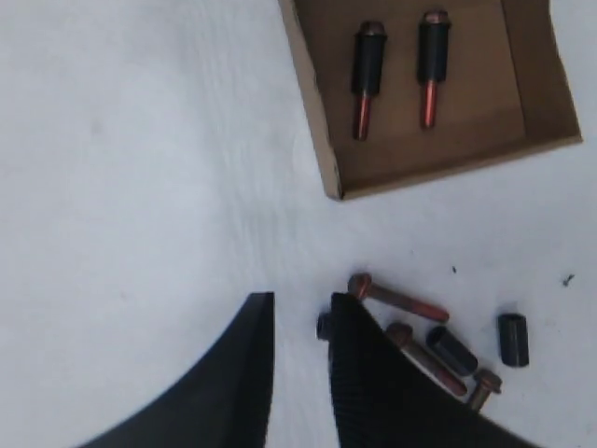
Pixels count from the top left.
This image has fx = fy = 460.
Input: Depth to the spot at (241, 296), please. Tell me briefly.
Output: 30.4 cm.
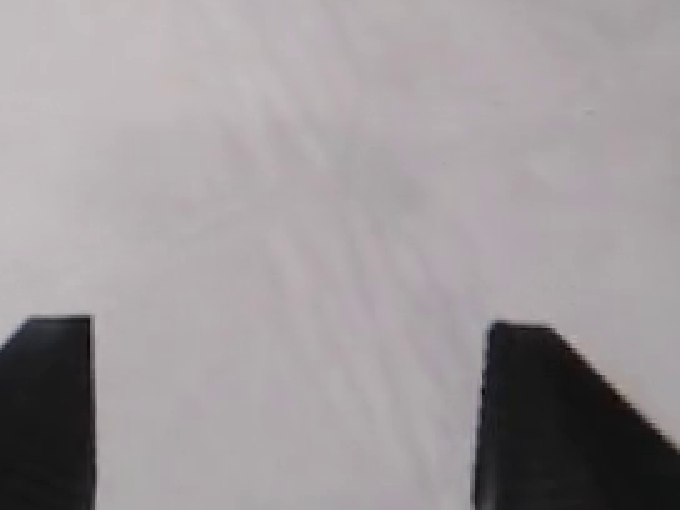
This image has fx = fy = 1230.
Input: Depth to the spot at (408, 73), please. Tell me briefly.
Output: 40.8 cm.
